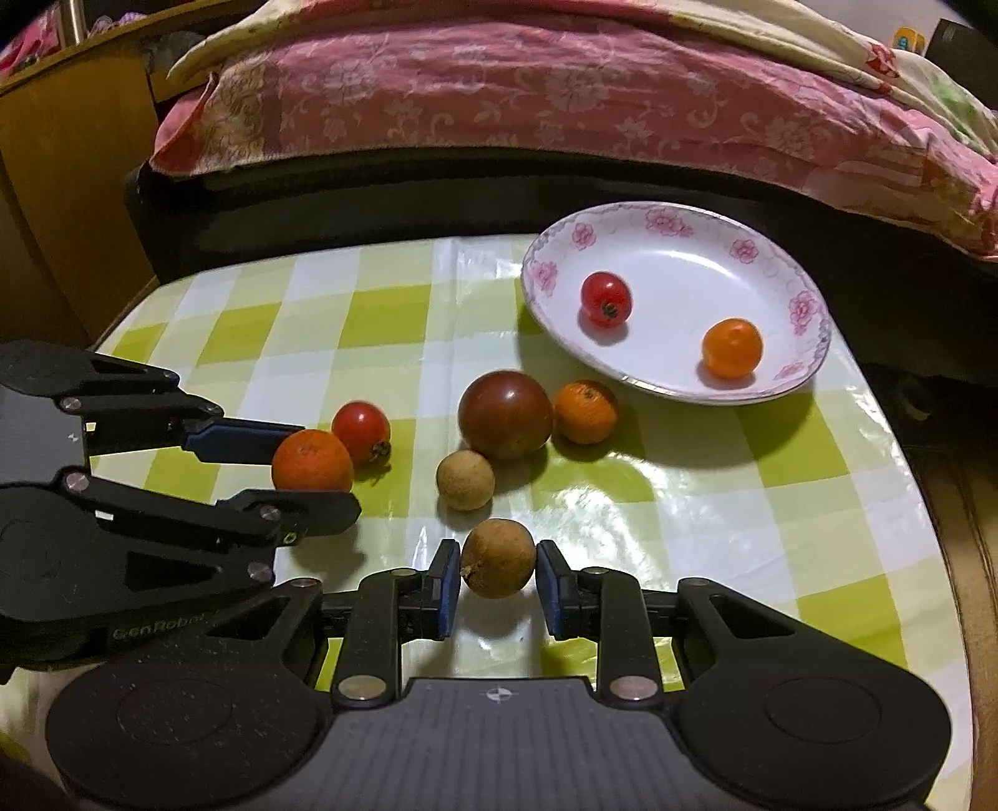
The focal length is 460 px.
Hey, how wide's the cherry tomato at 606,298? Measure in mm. Approx. 28 mm.
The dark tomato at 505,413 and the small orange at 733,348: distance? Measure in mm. Approx. 121 mm.
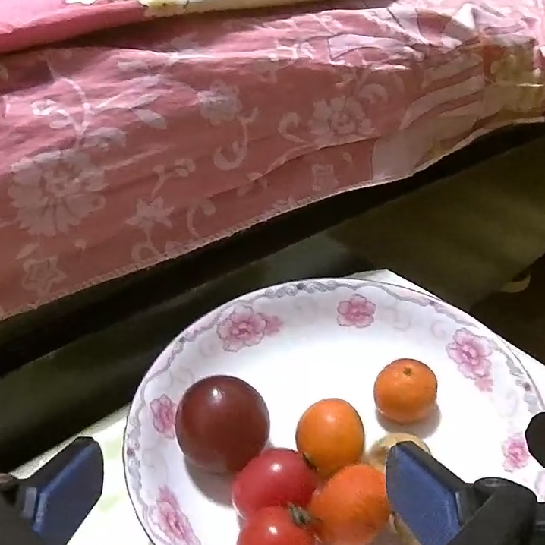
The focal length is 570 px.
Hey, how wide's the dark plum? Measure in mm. Approx. 40 mm.
